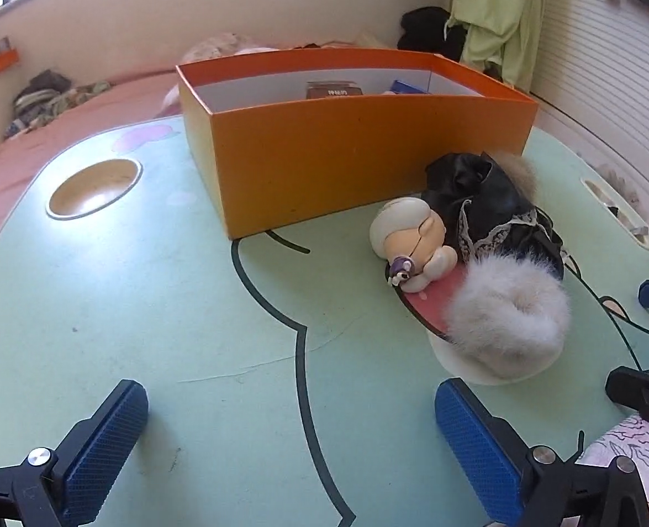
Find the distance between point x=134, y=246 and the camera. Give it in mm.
162
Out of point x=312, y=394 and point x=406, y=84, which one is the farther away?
point x=406, y=84
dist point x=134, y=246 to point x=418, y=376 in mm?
152
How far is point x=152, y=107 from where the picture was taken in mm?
805
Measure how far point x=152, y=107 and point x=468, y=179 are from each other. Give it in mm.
948
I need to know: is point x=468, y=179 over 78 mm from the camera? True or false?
True.
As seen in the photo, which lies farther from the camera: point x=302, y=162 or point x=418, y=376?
point x=302, y=162
